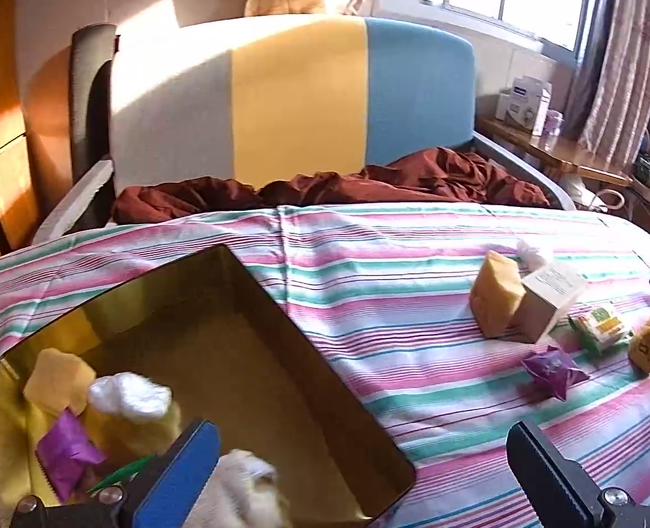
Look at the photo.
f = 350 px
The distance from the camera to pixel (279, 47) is 0.844m.
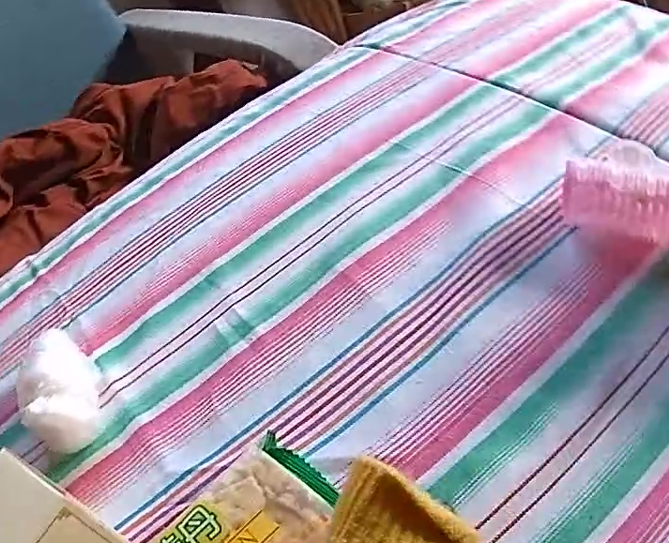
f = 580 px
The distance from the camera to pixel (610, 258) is 0.265m.
